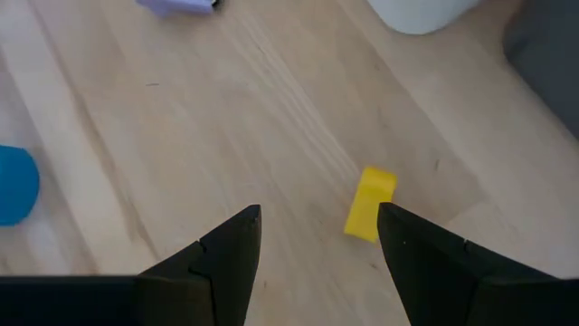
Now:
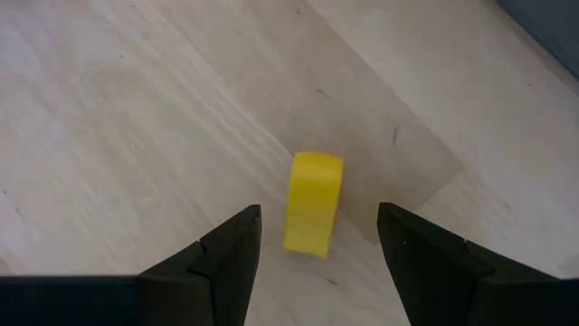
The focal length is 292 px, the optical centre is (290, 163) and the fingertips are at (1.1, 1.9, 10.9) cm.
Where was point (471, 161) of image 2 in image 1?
[494, 192]
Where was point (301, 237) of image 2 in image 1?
[358, 226]
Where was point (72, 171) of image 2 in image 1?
[195, 156]
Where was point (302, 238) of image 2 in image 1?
[359, 227]
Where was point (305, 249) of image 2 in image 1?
[360, 235]
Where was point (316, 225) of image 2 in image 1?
[371, 219]
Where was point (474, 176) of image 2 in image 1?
[494, 203]
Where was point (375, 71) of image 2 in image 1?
[429, 117]
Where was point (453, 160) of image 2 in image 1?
[479, 190]
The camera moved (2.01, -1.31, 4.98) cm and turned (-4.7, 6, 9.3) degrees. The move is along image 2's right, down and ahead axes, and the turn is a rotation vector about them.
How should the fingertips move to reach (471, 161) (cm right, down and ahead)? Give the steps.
Same point in image 1: (494, 192)
Lens distortion: small
Without the rotation = (494, 192) rotated by (4.7, -6, -9.3) degrees = (451, 138)
Shift in y = 138 − 161 = -23 px
Pixels from centre = 138 − 163 = -25 px
Depth = (focal length × move down − pixels from centre × move ahead) ÷ shift = (292 × (-1.31) − (-25) × 4.98) ÷ (-23) = (-382.52 − (-124.5)) ÷ (-23) = -258.02 ÷ (-23) = 11.2 cm
Right of the camera = (x − centre x) × depth ÷ focal length = (471 − 290) × 11.2 ÷ 292 = 6.9 cm
Down from the camera = (y − centre y) × depth ÷ focal length = (161 − 163) × 11.2 ÷ 292 = -0.1 cm
From the fingertips = (right, down, depth) − fingertips = (6.9, -0.1, 11.2) − (1.1, 1.9, 10.9) = (5.8, -2.0, 0.3) cm
Would closing now pinch that exact spot? no
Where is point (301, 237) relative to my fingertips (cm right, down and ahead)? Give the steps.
Same point in image 1: (358, 226)
Lens distortion: small
Without the rotation = (358, 226) rotated by (4.7, -6, -9.3) degrees = (333, 191)
Shift in y = 191 − 237 = -46 px
Pixels from centre = 191 − 163 = 28 px
Depth = (focal length × move down − pixels from centre × move ahead) ÷ shift = (292 × (-1.31) − 28 × 4.98) ÷ (-46) = (-382.52 − 139.44) ÷ (-46) = -521.96 ÷ (-46) = 11.3 cm
Right of the camera = (x − centre x) × depth ÷ focal length = (301 − 290) × 11.3 ÷ 292 = 0.4 cm
Down from the camera = (y − centre y) × depth ÷ focal length = (237 − 163) × 11.3 ÷ 292 = 2.9 cm
From the fingertips = (right, down, depth) − fingertips = (0.4, 2.9, 11.3) − (1.1, 1.9, 10.9) = (-0.7, 1.0, 0.4) cm
Would closing now pinch that exact spot? maybe
